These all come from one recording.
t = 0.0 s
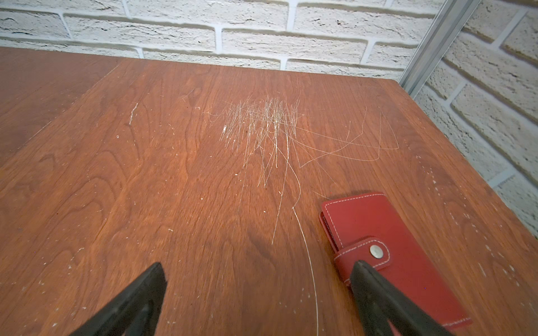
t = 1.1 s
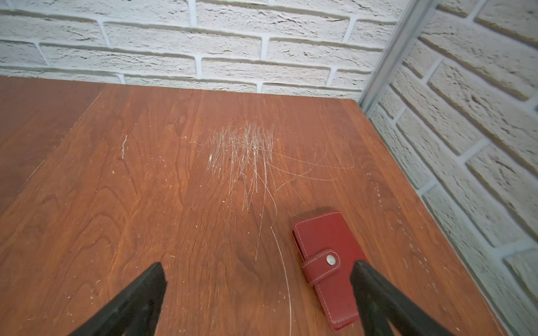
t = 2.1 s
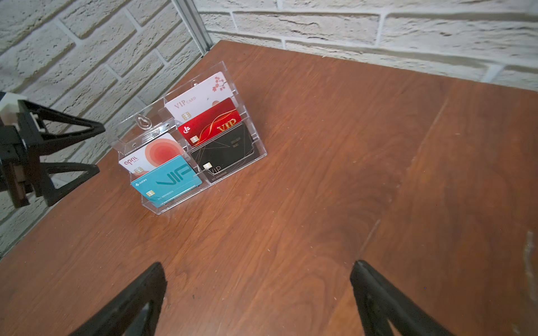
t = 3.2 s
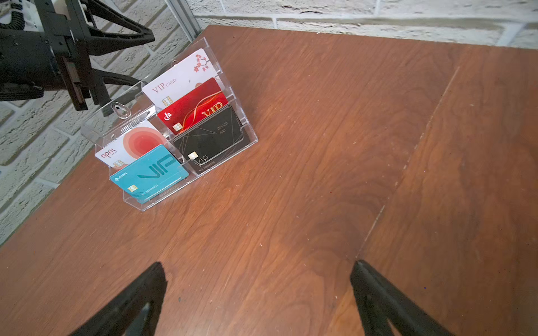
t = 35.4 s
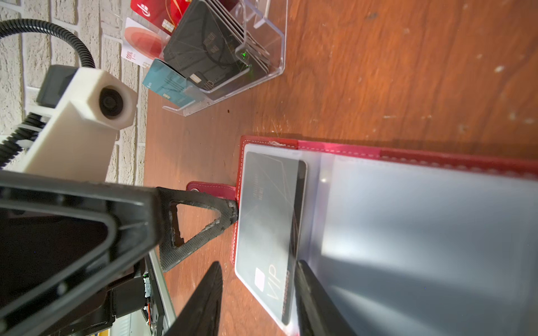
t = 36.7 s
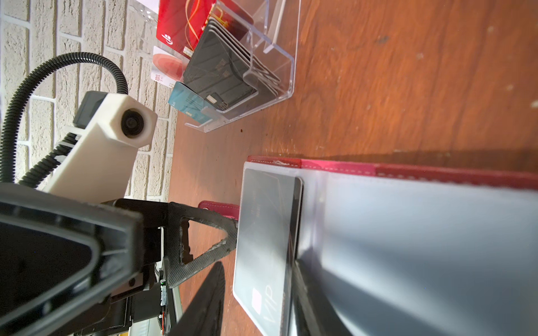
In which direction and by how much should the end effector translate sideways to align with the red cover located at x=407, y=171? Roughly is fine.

right 50 mm

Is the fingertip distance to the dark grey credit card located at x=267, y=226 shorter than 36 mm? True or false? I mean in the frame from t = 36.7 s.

true

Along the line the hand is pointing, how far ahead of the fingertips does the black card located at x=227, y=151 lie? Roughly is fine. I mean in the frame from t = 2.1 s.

193 mm

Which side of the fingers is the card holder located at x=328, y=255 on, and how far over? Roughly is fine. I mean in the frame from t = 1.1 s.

right 83 mm

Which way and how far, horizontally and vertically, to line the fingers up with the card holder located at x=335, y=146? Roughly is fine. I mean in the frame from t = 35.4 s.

right 40 mm and up 53 mm

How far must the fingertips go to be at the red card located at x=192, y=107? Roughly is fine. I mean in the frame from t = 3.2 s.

209 mm

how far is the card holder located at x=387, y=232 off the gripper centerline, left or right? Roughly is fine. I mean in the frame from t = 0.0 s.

right 119 mm

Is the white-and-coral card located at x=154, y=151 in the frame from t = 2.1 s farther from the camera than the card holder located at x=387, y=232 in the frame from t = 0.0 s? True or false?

true

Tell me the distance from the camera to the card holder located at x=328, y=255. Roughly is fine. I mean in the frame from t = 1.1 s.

217 mm

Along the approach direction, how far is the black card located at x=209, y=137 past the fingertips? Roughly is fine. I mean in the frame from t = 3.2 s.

176 mm

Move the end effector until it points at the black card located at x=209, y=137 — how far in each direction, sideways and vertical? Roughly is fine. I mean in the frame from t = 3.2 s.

left 60 mm and up 6 mm

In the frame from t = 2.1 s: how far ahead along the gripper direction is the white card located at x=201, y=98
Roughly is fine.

217 mm

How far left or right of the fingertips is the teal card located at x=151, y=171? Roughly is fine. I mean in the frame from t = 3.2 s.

left 138 mm

